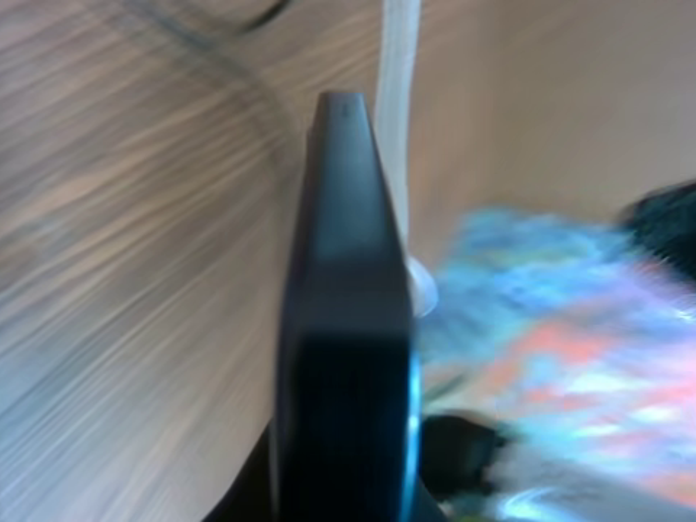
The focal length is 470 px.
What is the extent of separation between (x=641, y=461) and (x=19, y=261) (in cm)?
137.7

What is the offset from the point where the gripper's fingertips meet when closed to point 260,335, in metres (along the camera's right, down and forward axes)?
(-0.056, 0.021, 0.246)

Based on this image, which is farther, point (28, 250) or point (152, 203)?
point (152, 203)

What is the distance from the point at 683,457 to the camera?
1.10 metres

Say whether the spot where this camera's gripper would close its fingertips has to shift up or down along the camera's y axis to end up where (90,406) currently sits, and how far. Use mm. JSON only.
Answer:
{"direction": "down", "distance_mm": 37}

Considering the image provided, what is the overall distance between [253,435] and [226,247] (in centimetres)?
16.1

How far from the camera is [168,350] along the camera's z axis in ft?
0.85

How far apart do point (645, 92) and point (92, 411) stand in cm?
81.4

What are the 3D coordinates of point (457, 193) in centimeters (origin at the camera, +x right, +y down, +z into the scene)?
(16.9, -10.5, 75.3)

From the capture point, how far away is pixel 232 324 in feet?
1.00

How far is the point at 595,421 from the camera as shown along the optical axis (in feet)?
3.81

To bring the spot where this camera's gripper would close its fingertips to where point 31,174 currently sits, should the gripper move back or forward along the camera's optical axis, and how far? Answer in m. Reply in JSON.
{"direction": "forward", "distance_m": 0.076}

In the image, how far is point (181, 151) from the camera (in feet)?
0.78

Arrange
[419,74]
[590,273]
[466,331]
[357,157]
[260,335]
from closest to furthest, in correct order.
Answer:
[357,157] → [260,335] → [419,74] → [590,273] → [466,331]

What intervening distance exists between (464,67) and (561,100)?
22.5cm

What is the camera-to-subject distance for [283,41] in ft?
0.96

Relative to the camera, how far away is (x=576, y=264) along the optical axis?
37.34 inches

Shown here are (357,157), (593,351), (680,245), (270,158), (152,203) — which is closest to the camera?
(357,157)

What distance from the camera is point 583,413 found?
116.3 centimetres

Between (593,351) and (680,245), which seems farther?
(593,351)

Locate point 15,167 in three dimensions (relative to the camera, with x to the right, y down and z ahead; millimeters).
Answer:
(-125, -35, 166)

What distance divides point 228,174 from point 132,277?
0.275 ft

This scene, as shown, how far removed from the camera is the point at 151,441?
262 mm

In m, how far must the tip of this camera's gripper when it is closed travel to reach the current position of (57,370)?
0.16

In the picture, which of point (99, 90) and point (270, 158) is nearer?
point (99, 90)

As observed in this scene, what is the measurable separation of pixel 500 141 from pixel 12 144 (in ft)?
2.69

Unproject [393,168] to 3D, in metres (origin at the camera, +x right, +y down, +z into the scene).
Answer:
(0.046, -0.096, 0.497)
